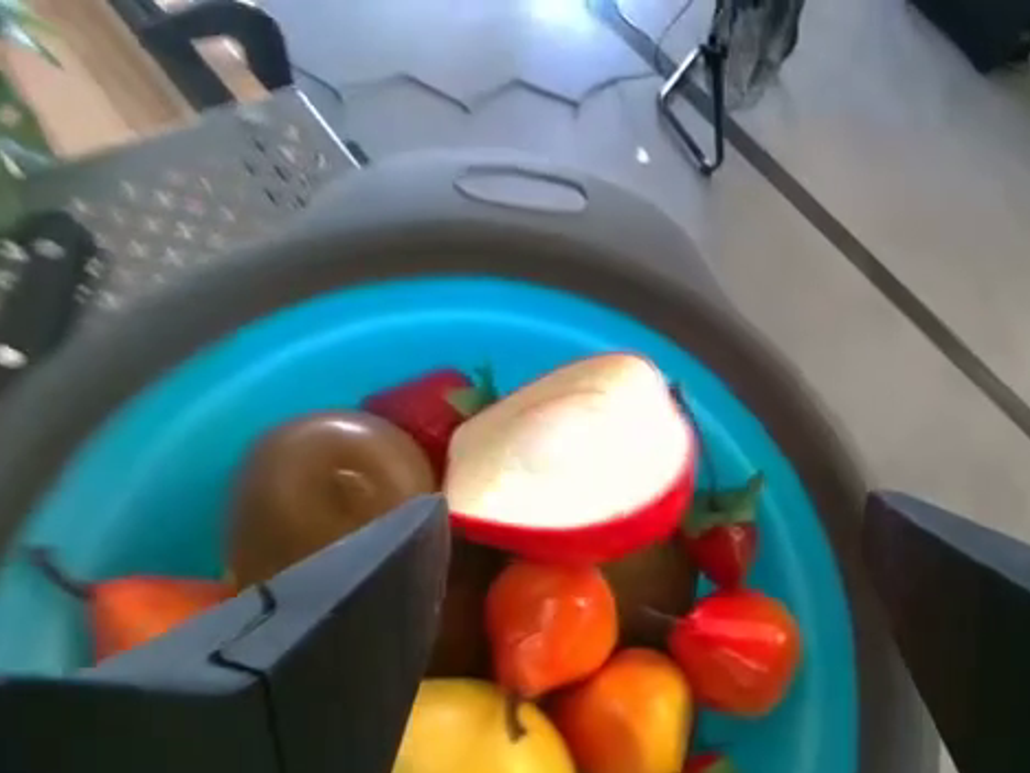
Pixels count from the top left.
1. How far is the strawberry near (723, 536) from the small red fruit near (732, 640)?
1.0 in
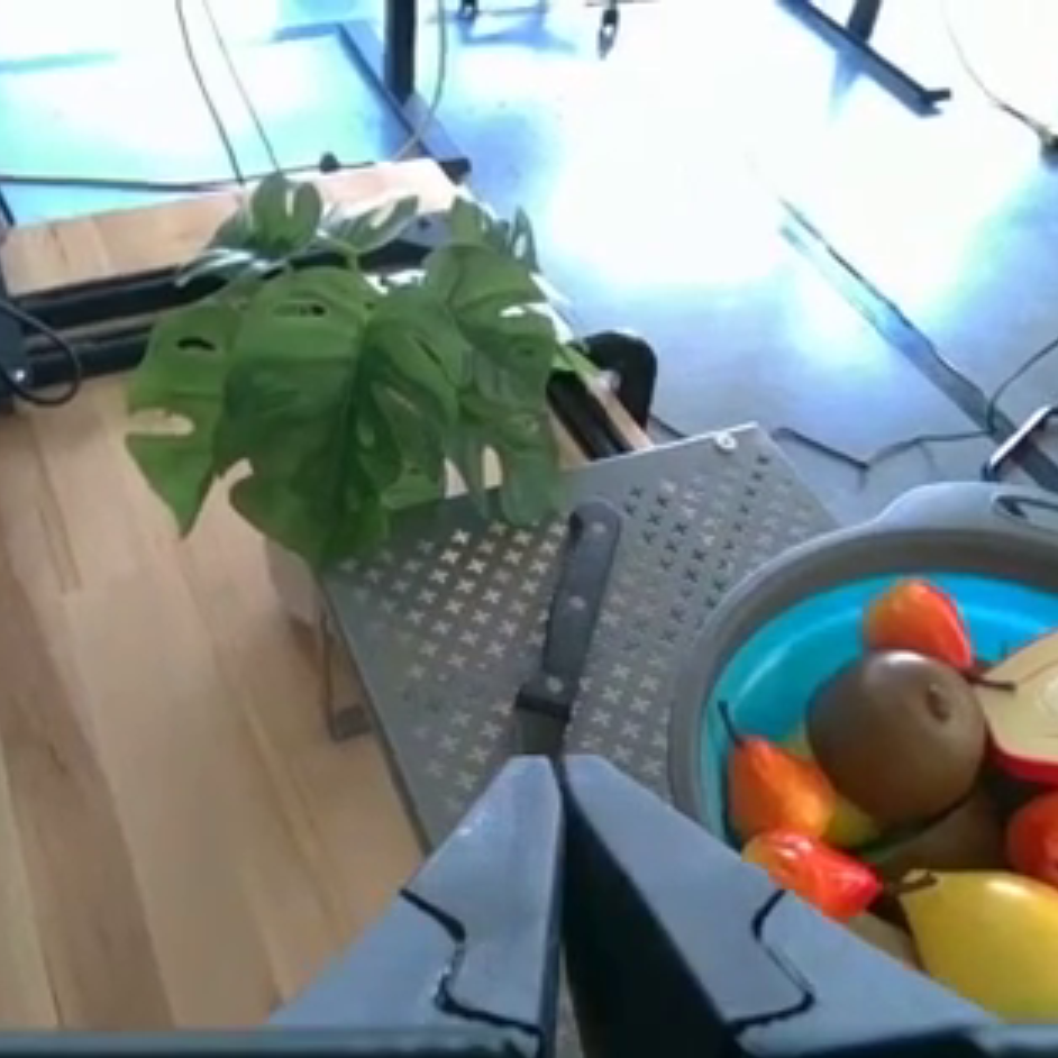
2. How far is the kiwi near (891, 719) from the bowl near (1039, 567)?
3.3 in
